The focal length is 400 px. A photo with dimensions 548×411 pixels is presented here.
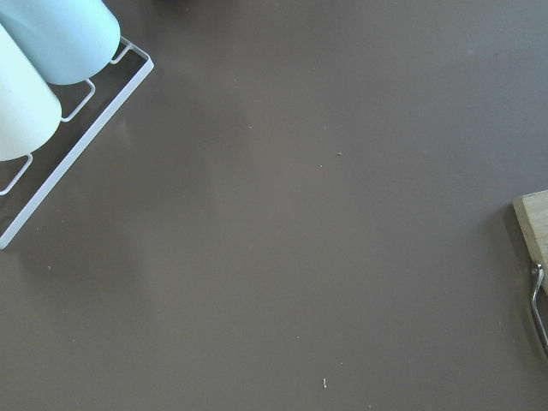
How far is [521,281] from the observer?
364 mm

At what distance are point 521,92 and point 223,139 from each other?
0.999ft

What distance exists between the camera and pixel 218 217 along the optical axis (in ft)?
1.216

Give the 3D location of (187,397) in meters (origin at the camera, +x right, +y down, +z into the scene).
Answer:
(-0.074, 0.162, 0.340)

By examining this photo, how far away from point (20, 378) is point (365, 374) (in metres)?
0.297

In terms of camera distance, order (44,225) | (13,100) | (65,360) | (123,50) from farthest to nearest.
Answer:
(123,50) > (44,225) > (65,360) > (13,100)

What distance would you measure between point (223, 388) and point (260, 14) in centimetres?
36.4

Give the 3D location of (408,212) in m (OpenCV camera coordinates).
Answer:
(0.126, 0.005, 0.375)

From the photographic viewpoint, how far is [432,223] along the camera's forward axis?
0.373 metres

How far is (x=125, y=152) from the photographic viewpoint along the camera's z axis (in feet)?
1.250

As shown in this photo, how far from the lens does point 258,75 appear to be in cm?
39.9

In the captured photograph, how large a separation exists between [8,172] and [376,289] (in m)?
0.358

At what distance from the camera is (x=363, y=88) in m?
0.398

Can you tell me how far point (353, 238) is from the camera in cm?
36.9

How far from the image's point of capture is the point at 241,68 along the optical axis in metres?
0.400

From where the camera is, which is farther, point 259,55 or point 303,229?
point 259,55

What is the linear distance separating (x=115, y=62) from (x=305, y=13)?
0.199 meters

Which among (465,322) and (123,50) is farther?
(123,50)

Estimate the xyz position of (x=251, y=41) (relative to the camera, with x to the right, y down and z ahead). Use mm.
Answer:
(-24, -170, 406)

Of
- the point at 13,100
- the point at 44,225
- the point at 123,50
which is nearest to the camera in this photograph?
the point at 13,100

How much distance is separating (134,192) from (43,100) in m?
0.115

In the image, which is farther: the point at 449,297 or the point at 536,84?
the point at 536,84

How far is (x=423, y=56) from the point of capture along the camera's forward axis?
40.6 centimetres
